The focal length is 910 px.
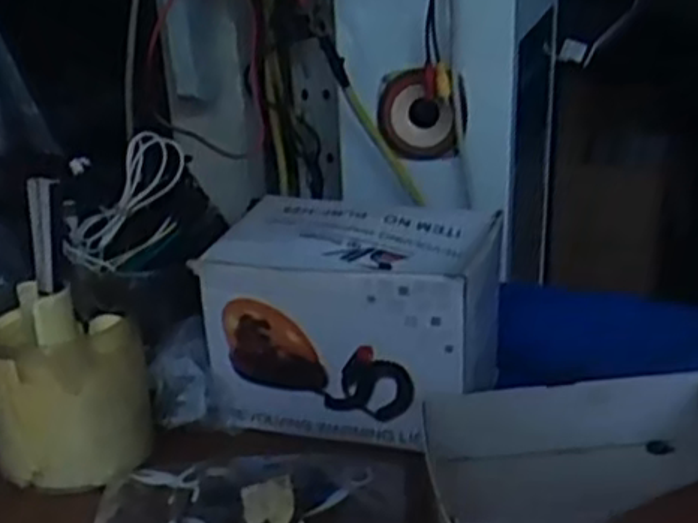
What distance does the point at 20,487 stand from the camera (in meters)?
0.637

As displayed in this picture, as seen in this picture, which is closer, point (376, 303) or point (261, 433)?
point (376, 303)

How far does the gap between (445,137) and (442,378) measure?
0.241 metres

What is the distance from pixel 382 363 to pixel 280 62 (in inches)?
12.91

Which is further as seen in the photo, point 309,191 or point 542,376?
point 309,191

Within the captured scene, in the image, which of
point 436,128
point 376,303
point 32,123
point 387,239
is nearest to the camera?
point 376,303

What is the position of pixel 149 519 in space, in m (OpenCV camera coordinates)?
(-0.135, 0.173, 0.590)

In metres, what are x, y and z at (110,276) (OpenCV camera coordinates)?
(-0.189, 0.012, 0.707)

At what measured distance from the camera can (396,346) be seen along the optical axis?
63.9cm

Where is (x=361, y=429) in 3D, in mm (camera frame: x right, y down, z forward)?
(10, 127, 676)

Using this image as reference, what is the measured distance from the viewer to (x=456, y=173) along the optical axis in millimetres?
810

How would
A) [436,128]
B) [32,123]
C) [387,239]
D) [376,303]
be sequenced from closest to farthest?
[376,303] < [387,239] < [436,128] < [32,123]

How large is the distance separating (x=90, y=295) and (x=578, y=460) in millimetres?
395

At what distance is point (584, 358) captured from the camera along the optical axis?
2.484 feet

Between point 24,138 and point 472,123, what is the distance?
1.432 ft

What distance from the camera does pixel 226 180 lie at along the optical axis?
848mm

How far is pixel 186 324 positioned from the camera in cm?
69.8

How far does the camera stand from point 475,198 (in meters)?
0.735

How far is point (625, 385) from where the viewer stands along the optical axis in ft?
2.123

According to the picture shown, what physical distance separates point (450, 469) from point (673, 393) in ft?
0.540

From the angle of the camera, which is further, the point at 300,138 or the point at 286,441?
the point at 300,138

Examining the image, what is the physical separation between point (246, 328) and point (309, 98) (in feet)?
0.954

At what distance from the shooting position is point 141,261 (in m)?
0.703
